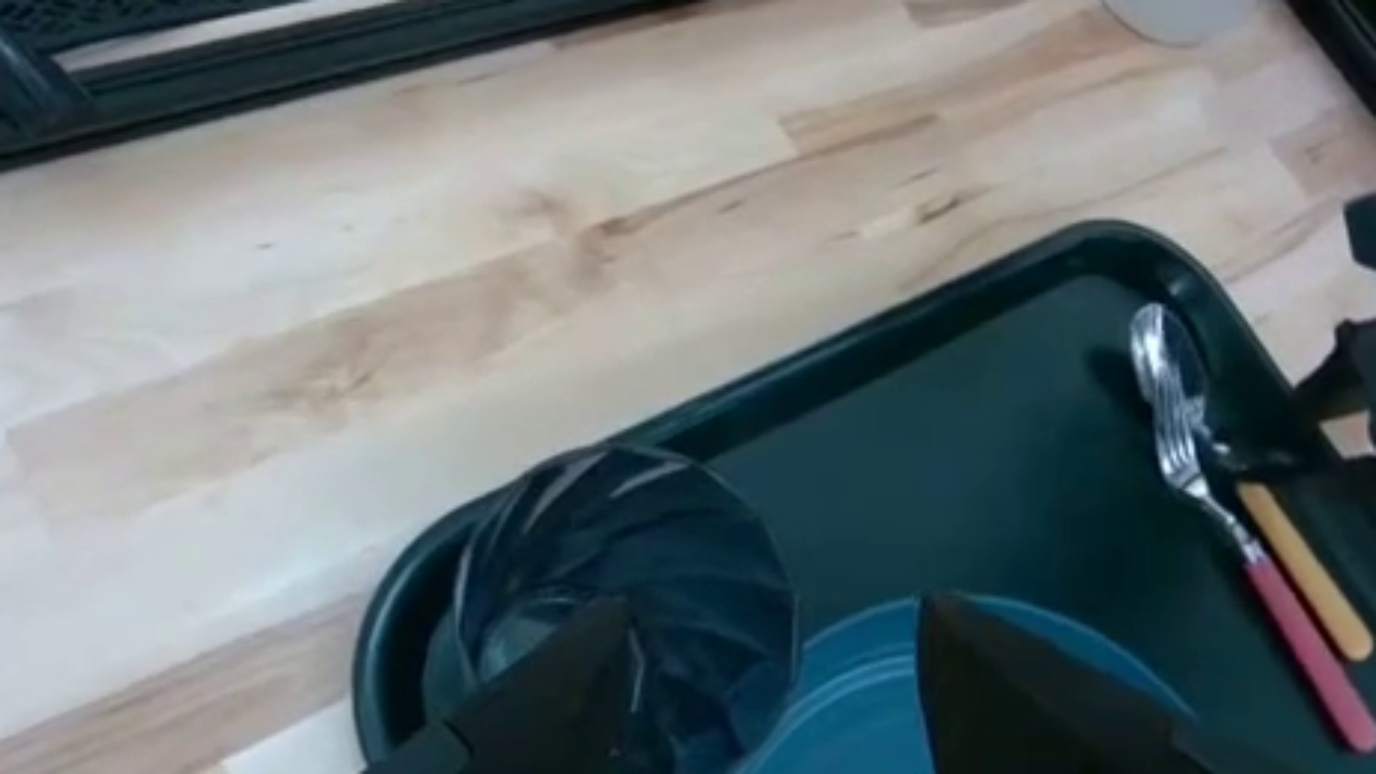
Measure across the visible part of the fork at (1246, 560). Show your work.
Actual size: about 18.5 cm
Edge pixels: (1153, 401), (1359, 752)
Size in the image = sqrt((1359 - 1153)^2 + (752 - 401)^2) = 407 px
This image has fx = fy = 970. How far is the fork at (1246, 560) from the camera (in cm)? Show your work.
Depth = focal length * actual size / size in the image = 970 * 18.5 / 407 = 44.1 cm
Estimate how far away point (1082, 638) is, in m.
0.377
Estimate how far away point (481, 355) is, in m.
0.380
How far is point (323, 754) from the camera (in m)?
0.317
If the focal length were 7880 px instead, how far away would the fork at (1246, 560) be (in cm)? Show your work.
Depth = focal length * actual size / size in the image = 7880 * 18.5 / 407 = 358.2 cm
